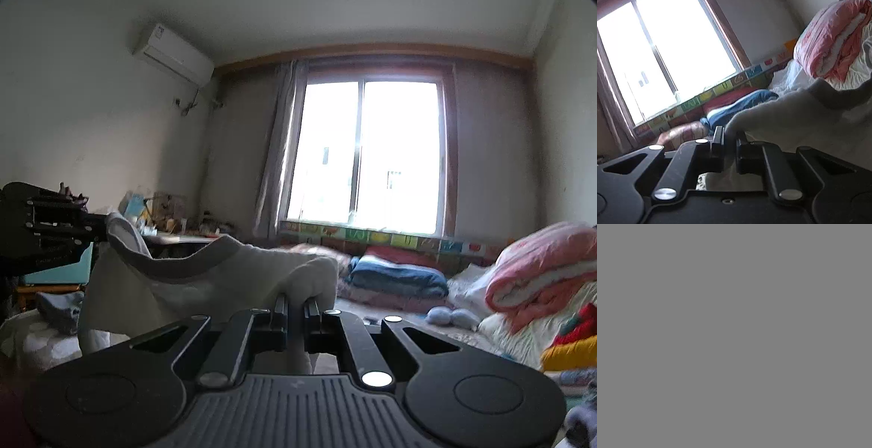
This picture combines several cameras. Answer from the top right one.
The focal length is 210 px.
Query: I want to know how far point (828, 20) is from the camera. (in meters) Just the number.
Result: 1.081
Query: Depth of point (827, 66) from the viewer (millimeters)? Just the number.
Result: 1094
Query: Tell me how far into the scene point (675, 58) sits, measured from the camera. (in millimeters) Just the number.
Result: 1956
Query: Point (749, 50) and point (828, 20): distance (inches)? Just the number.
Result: 38.6
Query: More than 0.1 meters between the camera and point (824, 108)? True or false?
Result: True.
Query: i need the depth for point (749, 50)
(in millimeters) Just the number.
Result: 1967
